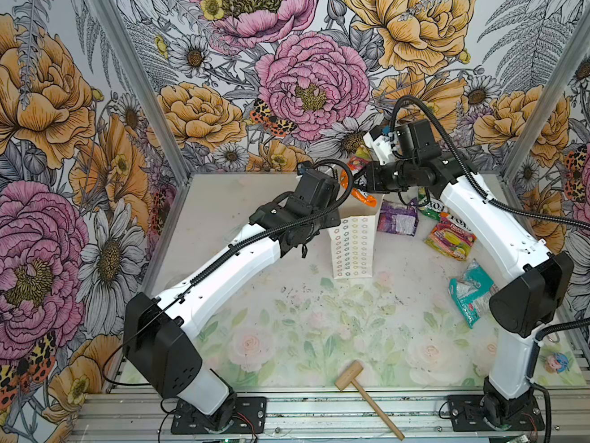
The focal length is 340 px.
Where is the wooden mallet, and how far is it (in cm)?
(350, 374), 79.3 cm
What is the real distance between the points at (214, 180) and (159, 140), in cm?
21.9
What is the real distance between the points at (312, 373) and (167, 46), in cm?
92.7
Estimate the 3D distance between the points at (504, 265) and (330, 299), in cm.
52.1
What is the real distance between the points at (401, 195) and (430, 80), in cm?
47.3
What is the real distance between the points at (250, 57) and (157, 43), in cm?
24.5
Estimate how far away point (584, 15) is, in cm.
86.0
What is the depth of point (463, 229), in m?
1.05
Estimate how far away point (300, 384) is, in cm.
79.7
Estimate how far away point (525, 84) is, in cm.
101.4
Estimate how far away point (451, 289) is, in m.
0.91
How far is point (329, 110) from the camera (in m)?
1.07
